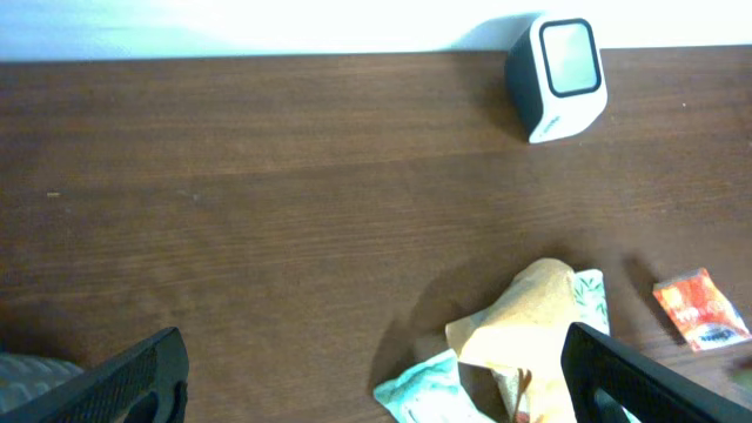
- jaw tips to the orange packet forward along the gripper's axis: 22.9 cm
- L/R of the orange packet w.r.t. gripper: Right
